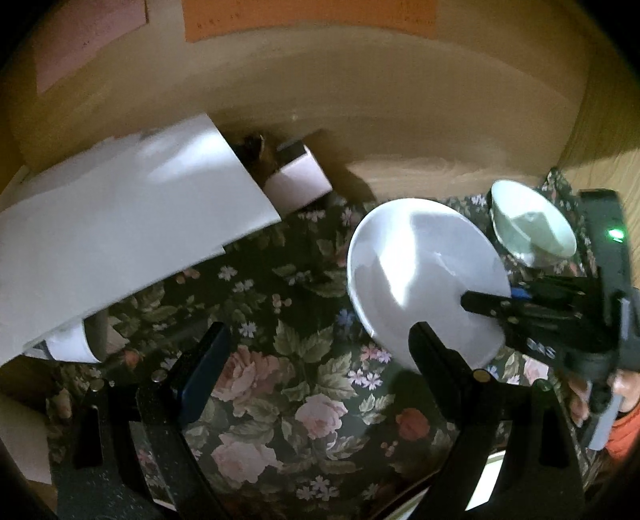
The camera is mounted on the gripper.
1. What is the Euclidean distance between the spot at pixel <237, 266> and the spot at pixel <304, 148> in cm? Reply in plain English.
9.4 cm
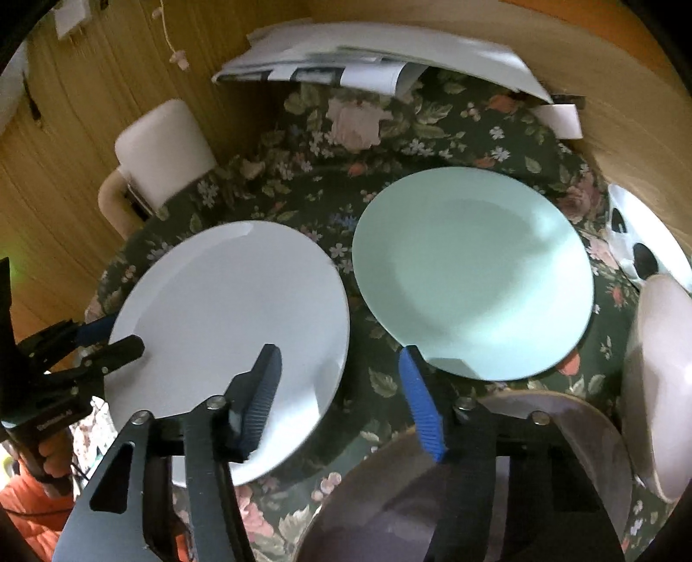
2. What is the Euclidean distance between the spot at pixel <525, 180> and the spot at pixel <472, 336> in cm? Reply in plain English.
15.6 cm
